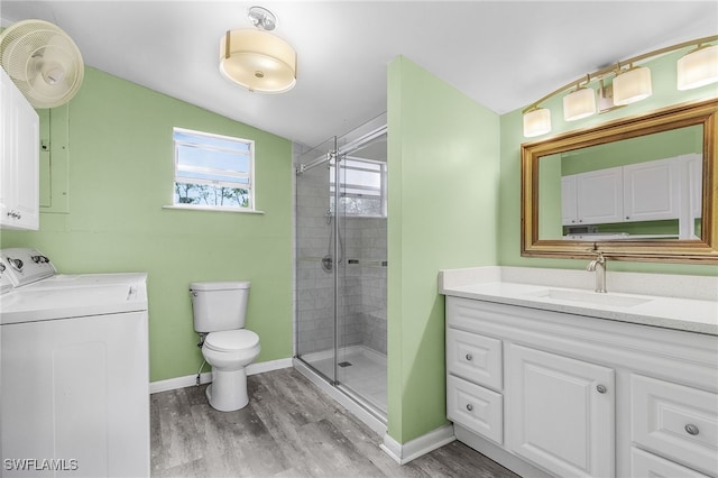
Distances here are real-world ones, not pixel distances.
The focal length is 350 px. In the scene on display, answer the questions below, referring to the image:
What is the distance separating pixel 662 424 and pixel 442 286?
3.44ft

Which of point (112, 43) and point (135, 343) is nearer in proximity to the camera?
point (135, 343)

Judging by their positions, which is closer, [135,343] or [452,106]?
[135,343]

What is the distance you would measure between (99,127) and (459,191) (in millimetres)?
2574

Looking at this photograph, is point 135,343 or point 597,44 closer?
point 135,343

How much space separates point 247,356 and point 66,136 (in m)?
1.96

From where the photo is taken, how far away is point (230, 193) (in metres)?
3.07

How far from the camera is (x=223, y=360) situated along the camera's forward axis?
233 cm

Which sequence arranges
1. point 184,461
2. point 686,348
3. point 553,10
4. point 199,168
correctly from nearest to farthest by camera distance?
point 686,348, point 553,10, point 184,461, point 199,168

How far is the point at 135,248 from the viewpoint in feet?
8.61

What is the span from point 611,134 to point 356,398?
2225 millimetres

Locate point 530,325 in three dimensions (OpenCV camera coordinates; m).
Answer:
(0.79, 0.40, 1.61)

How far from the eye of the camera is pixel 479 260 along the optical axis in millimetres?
2281

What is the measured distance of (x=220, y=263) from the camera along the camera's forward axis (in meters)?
2.94

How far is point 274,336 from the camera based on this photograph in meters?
3.18

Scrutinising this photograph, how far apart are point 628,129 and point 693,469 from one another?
1.50 metres

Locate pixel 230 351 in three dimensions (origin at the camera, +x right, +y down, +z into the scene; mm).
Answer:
(-856, 751, 2330)

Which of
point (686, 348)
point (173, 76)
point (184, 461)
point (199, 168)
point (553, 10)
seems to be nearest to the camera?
point (686, 348)

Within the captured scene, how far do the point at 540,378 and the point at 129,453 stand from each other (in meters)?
1.70

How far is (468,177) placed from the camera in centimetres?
220

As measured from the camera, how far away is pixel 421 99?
1.93 m

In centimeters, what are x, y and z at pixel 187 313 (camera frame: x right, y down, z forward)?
(-137, 60, 281)

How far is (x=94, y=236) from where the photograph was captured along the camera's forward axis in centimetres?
249
